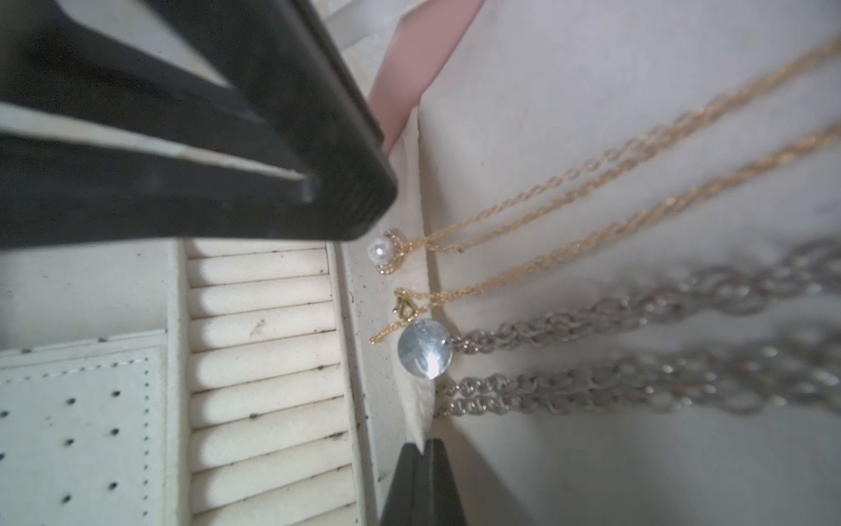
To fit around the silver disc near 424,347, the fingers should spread 0.019 metres.
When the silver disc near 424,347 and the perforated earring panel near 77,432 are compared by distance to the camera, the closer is the silver disc.
